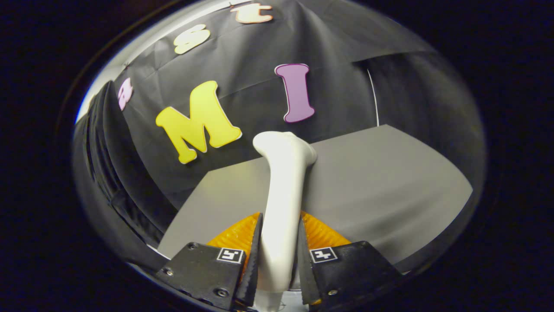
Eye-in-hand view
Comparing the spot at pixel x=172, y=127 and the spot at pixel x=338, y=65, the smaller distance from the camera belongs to the spot at pixel x=338, y=65.
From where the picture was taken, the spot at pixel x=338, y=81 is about 442 millimeters away.
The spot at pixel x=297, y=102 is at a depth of 520 millimeters.
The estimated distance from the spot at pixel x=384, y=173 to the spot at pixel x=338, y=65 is 518 millimeters.
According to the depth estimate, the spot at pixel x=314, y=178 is 194 millimeters from the camera.
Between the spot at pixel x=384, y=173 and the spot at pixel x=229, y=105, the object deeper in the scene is the spot at pixel x=229, y=105.
